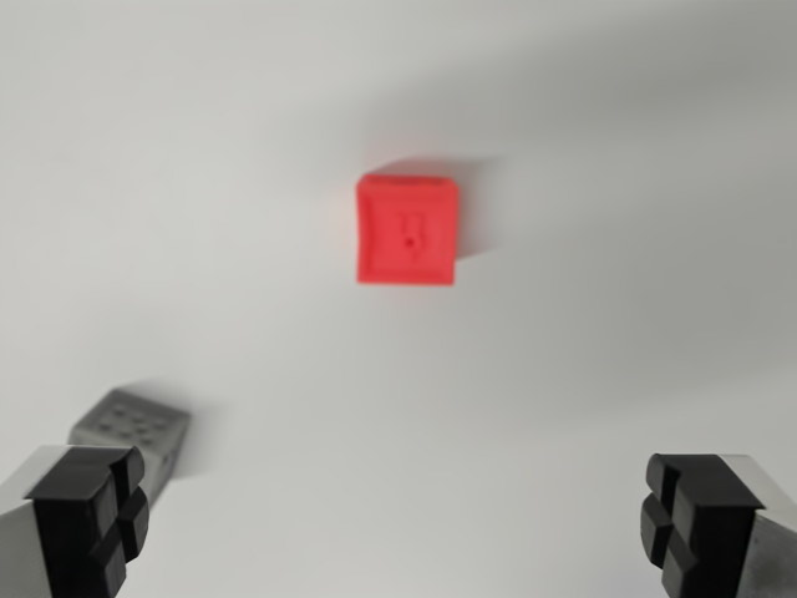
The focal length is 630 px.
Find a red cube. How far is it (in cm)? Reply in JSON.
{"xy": [407, 212], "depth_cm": 33.5}
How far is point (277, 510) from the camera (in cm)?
44.1
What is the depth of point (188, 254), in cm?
39.0
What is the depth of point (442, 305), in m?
0.399
